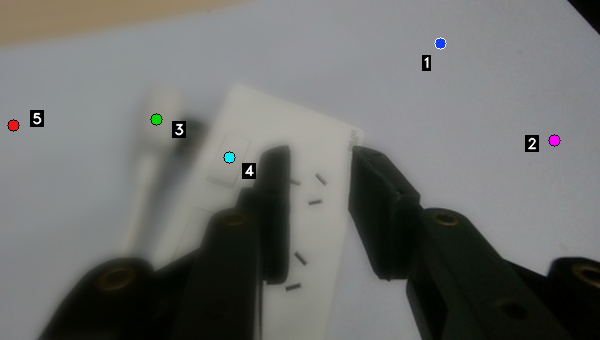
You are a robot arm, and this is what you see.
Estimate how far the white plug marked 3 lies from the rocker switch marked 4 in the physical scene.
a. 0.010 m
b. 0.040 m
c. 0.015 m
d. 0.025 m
b. 0.040 m
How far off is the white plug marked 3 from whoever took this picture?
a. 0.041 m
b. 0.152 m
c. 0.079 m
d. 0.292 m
b. 0.152 m
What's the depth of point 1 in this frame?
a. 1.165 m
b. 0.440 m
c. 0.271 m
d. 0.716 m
c. 0.271 m
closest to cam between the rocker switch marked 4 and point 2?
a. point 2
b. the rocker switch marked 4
b. the rocker switch marked 4
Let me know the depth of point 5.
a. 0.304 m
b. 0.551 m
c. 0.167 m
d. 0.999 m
c. 0.167 m
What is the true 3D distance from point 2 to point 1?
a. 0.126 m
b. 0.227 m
a. 0.126 m
